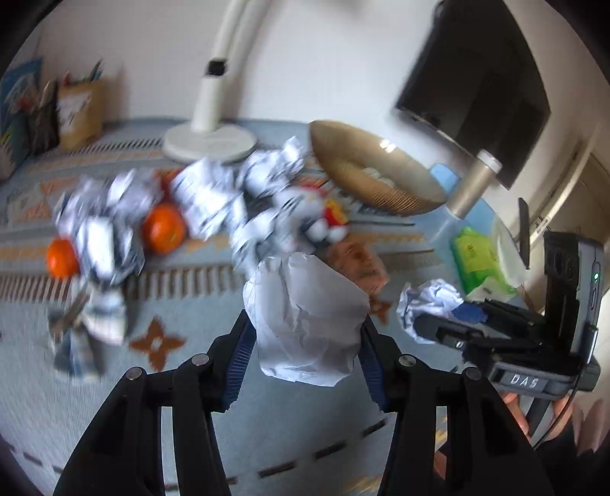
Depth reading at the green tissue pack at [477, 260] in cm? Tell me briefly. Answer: 30.3 cm, roughly.
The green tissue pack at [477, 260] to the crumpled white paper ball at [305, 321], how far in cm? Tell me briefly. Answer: Close to 35.0 cm.
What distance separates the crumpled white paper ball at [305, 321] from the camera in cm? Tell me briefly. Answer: Roughly 9.6 cm.
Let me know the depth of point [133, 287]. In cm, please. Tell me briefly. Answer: 15.3 cm from the camera.
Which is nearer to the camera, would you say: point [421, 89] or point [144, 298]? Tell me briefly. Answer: That would be point [144, 298].
